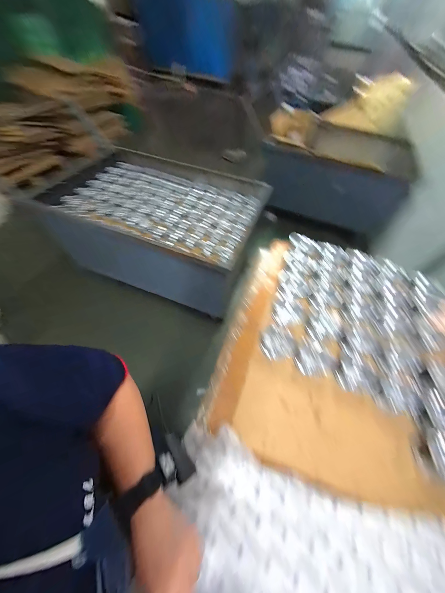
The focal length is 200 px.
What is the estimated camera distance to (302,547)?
334 millimetres

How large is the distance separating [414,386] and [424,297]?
0.317 meters

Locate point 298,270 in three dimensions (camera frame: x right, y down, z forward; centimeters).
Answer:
(23.4, -8.1, 62.8)

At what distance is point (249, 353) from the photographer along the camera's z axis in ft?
1.648

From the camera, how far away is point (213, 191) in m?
1.340

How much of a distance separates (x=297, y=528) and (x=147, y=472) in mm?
283

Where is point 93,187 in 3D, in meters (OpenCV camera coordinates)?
(-0.798, -0.671, 1.253)

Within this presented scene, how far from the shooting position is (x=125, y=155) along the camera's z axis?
140.8 centimetres

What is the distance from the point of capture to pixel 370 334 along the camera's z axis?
20.93 inches

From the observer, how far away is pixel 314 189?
1968 mm

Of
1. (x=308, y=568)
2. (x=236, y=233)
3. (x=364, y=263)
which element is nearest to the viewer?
(x=308, y=568)

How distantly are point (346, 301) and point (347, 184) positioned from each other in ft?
5.762

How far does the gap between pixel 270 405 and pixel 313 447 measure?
4.33 inches

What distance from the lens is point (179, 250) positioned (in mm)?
1071

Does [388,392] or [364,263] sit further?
[364,263]

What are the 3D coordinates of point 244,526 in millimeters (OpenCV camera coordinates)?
(36, 385, 340)

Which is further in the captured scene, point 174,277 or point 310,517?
point 174,277

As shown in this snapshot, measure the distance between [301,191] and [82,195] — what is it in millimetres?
1868

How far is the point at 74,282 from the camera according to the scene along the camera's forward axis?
5.484 feet

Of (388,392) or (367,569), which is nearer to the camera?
(367,569)

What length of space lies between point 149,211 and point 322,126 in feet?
6.547

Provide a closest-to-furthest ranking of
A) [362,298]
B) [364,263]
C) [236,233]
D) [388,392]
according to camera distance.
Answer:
[388,392] → [362,298] → [364,263] → [236,233]

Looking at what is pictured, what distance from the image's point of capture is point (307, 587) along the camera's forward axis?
31.2 cm
